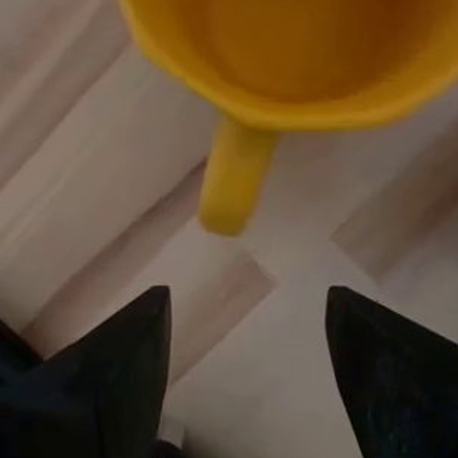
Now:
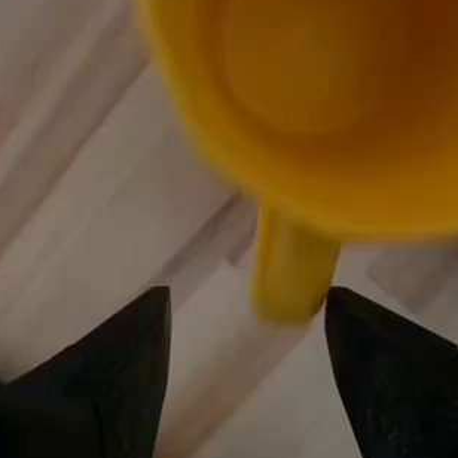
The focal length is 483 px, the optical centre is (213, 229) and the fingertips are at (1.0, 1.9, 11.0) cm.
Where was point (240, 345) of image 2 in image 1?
[212, 293]
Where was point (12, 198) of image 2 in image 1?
[15, 138]
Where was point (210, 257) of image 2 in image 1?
[186, 209]
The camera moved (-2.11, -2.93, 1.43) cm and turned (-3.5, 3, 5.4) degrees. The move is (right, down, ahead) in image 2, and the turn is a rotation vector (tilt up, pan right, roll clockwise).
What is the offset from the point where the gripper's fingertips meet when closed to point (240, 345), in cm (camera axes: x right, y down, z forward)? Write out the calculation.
In image 1: (212, 293)
Lens distortion: small
Without the rotation = (212, 293) rotated by (3.5, -3, -5.4) degrees = (191, 264)
Parallax in y = 264 - 345 = -81 px
Pixels from centre = 264 - 229 = 35 px
Depth = (focal length * move down - pixels from centre * move ahead) / parallax = (483 * (-2.93) - 35 * 1.43) / (-81) = (-1415.19 - 50.05) / (-81) = -1465.24 / (-81) = 18.1 cm
Right of the camera = (x - centre x) * depth / focal length = (240 - 213) * 18.1 / 483 = 1.0 cm
Down from the camera = (y - centre y) * depth / focal length = (345 - 229) * 18.1 / 483 = 4.3 cm
Offset = (right, down, depth) - fingertips = (1.0, 4.3, 18.1) - (1.0, 1.9, 11.0) = (0.0, 2.4, 7.1) cm
Would closing now pinch that exact spot? no
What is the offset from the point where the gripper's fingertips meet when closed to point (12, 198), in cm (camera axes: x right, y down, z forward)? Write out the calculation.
In image 1: (15, 138)
Lens distortion: small
Without the rotation = (15, 138) rotated by (3.5, -3, -5.4) degrees = (-27, 126)
Parallax in y = 126 - 198 = -72 px
Pixels from centre = 126 - 229 = -103 px
Depth = (focal length * move down - pixels from centre * move ahead) / parallax = (483 * (-2.93) - (-103) * 1.43) / (-72) = (-1415.19 - (-147.29)) / (-72) = -1267.9 / (-72) = 17.6 cm
Right of the camera = (x - centre x) * depth / focal length = (12 - 213) * 17.6 / 483 = -7.3 cm
Down from the camera = (y - centre y) * depth / focal length = (198 - 229) * 17.6 / 483 = -1.1 cm
Offset = (right, down, depth) - fingertips = (-7.3, -1.1, 17.6) - (1.0, 1.9, 11.0) = (-8.3, -3.0, 6.6) cm
Would closing now pinch that exact spot? no
